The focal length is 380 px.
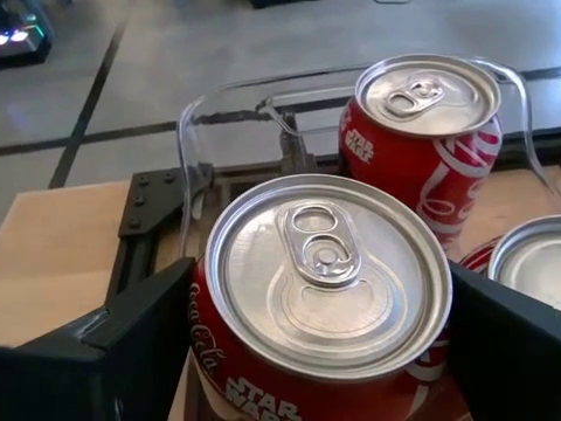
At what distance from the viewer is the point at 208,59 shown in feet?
7.001

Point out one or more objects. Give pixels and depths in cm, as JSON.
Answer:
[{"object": "red soda can", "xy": [325, 281], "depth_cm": 8.0}]

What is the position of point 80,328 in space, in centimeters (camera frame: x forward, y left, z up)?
(6.5, 3.5, -2.1)

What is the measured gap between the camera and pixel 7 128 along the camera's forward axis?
187.5cm

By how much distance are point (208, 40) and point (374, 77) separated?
238.7cm

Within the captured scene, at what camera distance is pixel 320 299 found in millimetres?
79

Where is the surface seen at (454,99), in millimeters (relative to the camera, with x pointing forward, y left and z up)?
(146, -66, 42)

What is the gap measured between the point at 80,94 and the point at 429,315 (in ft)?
7.676

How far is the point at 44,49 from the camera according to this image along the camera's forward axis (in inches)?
94.63

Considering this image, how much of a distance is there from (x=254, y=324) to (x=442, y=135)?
0.321 ft

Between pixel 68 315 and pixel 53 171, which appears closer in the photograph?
pixel 68 315

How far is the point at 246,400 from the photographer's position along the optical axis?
76 millimetres

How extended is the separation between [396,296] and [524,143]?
0.854 feet

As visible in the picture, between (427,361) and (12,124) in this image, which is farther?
(12,124)

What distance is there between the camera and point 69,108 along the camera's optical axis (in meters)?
1.933

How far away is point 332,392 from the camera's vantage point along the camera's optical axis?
0.237ft

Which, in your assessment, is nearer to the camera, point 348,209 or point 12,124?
point 348,209

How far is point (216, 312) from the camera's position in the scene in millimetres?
78
